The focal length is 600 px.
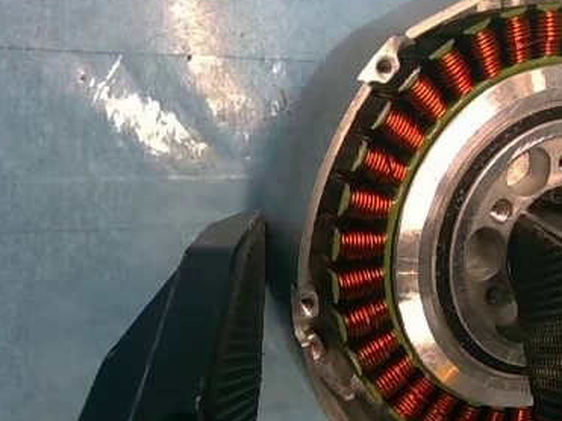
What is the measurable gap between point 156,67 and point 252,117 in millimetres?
19

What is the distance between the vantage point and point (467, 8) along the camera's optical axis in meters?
0.091

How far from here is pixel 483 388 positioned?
0.103 meters

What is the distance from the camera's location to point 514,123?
0.093 metres

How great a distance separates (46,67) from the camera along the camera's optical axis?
104mm

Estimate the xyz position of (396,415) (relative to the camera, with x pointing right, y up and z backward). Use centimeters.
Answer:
(1.9, -3.4, -10.2)

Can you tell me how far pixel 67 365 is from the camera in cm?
10.7

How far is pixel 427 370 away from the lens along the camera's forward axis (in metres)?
0.100

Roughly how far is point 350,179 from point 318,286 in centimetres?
1.8

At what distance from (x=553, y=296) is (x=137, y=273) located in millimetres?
68

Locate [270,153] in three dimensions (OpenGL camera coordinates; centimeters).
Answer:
(-0.2, 1.1, -11.1)

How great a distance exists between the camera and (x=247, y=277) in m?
0.083

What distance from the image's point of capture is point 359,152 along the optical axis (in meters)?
0.092

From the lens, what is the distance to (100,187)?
0.349ft

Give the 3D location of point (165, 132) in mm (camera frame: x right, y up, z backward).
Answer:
(-20, 14, -108)

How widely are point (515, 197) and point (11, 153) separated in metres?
0.085

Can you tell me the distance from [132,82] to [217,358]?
0.193ft

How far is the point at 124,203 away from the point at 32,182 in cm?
1.6
